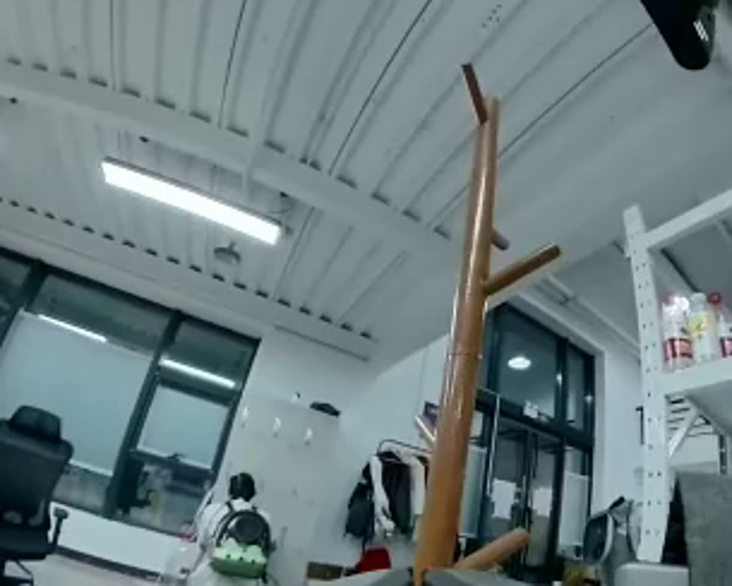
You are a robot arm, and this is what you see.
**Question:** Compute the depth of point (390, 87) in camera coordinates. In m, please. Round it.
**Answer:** about 1.81 m

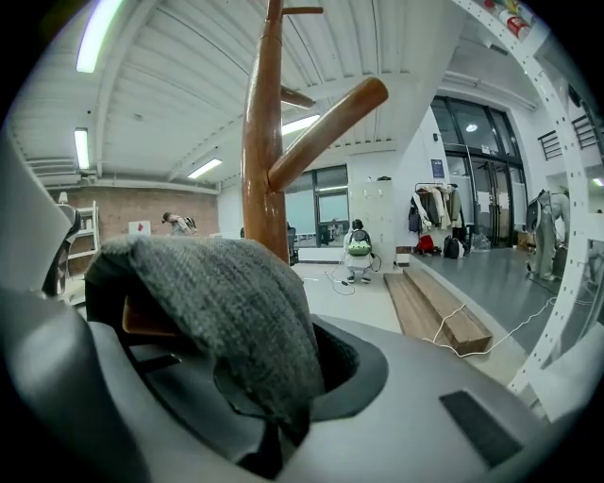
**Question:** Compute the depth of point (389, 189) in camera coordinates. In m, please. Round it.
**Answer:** about 2.42 m

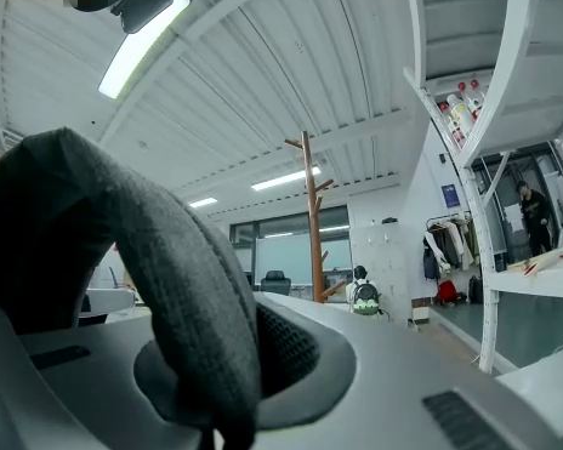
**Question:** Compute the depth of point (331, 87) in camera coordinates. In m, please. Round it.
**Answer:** about 1.68 m

